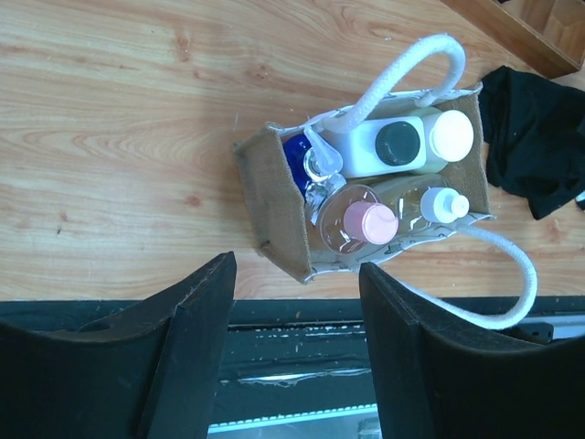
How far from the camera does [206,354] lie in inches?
4.25

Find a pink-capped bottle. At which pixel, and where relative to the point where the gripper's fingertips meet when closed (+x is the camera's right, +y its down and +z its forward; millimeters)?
(369, 221), offset (52, -19, 106)

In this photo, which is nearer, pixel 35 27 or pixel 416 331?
pixel 416 331

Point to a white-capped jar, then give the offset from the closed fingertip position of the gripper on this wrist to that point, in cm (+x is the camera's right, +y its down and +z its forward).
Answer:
[451, 135], offset (14.1, -9.8, 17.7)

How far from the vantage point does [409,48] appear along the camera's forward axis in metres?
0.20

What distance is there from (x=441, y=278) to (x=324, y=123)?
0.36 meters

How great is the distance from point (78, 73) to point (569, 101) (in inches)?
25.34

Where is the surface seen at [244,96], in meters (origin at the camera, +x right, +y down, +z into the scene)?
(-0.063, -0.148, 0.416)

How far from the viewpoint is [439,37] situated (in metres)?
0.21

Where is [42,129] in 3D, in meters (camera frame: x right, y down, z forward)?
(-0.256, -0.093, 0.353)

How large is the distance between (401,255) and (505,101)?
0.27m

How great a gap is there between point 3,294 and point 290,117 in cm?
36.0

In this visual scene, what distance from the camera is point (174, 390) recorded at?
0.08m

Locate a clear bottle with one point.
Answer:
(445, 205)

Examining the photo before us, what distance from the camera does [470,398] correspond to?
0.06 meters

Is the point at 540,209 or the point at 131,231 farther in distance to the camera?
the point at 540,209

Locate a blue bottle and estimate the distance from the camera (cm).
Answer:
[294,157], 29.9 cm

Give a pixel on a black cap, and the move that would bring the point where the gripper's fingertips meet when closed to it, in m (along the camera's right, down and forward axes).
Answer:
(388,146), offset (0.072, -0.078, 0.132)

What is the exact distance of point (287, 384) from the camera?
1.522 feet

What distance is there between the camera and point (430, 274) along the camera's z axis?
0.53 meters

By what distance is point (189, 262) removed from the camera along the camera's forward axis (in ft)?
1.35

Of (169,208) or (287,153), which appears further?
(169,208)
